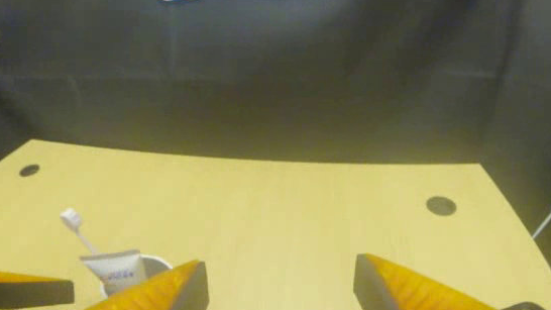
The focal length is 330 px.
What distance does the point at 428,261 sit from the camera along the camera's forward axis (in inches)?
14.33

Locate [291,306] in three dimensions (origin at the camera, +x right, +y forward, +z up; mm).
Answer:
(17, 313, -185)

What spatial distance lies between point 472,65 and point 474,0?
0.127 metres

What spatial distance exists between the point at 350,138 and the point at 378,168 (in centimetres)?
8.2

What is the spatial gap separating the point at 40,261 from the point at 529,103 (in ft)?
2.728

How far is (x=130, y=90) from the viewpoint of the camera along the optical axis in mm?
625

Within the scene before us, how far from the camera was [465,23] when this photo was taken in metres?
0.422

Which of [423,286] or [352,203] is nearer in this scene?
[423,286]

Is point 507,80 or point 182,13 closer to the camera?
point 507,80

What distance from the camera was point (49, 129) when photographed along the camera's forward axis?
2.243 ft

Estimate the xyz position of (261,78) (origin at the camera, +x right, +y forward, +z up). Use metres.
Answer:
(-0.024, 0.554, 0.153)

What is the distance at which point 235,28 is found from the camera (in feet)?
1.692

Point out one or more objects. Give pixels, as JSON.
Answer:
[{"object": "toothbrush", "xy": [71, 218]}]

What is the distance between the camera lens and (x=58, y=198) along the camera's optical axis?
0.464 m

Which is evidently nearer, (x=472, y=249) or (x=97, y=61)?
(x=472, y=249)

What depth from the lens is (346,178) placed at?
21.59 inches

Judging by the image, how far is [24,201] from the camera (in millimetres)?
444

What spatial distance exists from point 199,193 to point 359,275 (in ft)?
1.299
